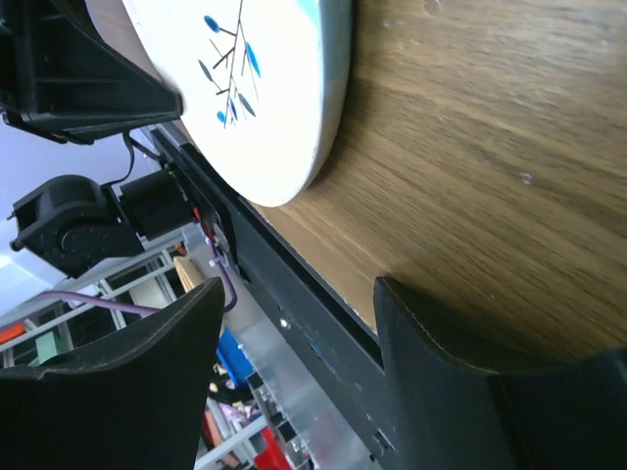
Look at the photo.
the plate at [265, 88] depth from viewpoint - 13.6 centimetres.
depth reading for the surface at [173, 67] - 22.2 centimetres.
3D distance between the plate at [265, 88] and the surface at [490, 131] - 8.5 centimetres.
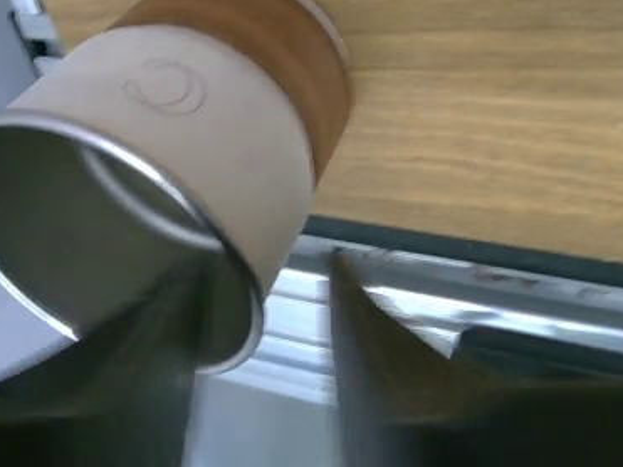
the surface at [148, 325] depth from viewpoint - 9.9 centimetres.
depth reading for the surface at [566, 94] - 16.8 centimetres.
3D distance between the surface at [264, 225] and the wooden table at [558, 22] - 8.8 centimetres.
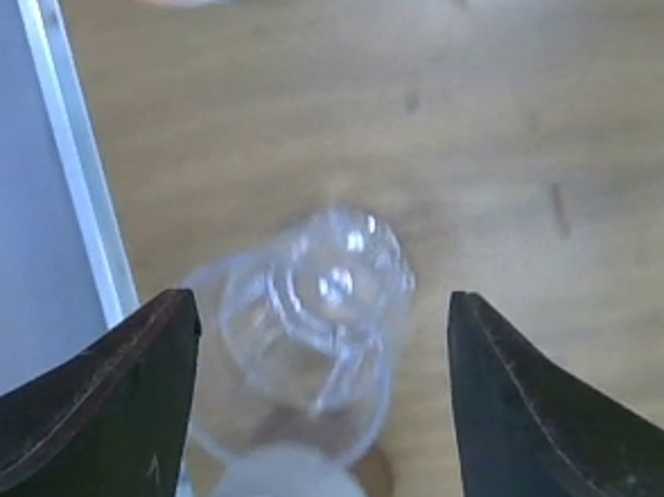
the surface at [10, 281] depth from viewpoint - 40.6 centimetres.
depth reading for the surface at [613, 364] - 36.4 centimetres.
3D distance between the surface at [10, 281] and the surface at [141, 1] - 14.0 centimetres.
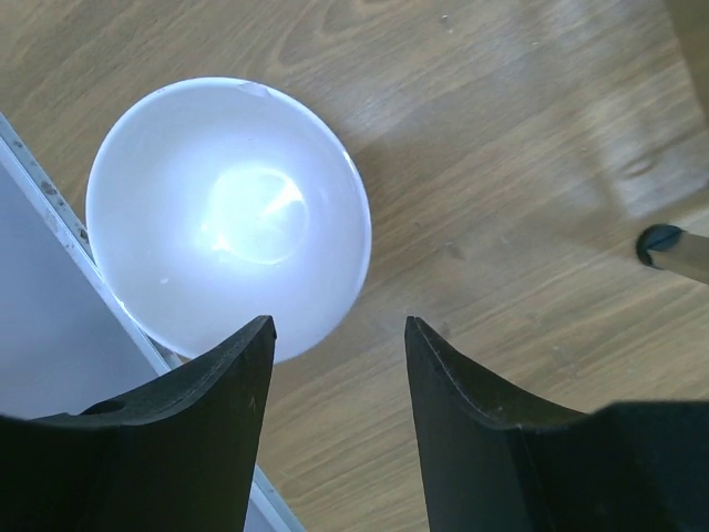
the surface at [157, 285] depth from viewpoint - 19.6 centimetres.
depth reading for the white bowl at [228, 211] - 22.2 centimetres.
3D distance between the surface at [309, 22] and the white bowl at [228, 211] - 10.1 centimetres.
